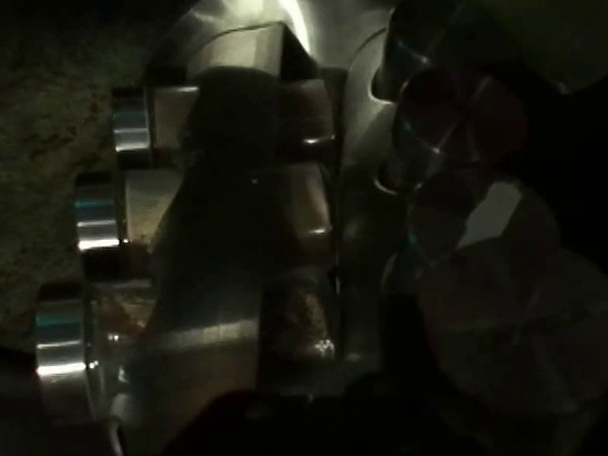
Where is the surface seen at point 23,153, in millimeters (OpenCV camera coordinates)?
(-144, -38, 440)

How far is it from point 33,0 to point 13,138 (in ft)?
0.257

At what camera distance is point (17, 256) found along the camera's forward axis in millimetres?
485

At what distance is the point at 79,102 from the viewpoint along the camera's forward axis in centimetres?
41.9

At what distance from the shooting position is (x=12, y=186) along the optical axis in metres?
0.454

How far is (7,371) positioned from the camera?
0.532 m

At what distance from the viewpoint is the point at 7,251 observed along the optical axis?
482mm

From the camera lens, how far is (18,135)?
17.04 inches

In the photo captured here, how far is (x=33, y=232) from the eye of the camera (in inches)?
18.66

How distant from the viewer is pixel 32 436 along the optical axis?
54.8 cm

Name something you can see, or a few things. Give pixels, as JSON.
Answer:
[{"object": "rack", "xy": [363, 198]}, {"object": "large dim cap", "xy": [523, 327]}]

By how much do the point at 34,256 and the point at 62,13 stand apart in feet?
0.510

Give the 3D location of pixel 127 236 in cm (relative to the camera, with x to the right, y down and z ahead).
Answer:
(-5.4, 0.3, 25.6)
